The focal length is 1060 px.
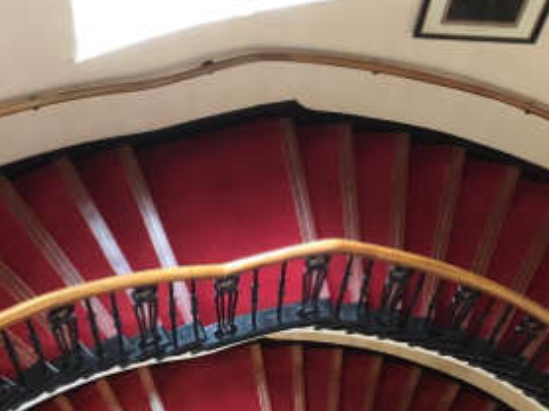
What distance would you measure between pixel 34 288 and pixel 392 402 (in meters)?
3.21

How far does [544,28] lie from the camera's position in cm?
766

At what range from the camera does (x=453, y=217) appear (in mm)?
8445

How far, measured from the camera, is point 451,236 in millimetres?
8377

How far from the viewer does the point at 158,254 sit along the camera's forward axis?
24.3ft

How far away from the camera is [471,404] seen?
8.90 m

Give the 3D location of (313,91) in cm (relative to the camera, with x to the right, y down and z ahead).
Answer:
(30, -90, 839)

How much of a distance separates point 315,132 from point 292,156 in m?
0.50

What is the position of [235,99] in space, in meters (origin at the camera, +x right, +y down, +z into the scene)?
(-0.31, -0.82, 8.23)

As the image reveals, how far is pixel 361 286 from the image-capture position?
7.46 metres

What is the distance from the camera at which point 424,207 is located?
8.44 m

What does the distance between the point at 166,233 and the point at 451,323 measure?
7.03 feet

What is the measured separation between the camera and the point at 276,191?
316 inches

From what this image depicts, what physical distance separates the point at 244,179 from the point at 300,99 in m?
0.86

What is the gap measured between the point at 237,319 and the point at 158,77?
193cm

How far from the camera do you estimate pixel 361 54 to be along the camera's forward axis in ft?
26.6

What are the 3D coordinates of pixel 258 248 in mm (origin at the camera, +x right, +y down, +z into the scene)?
(-121, 317, 7681)
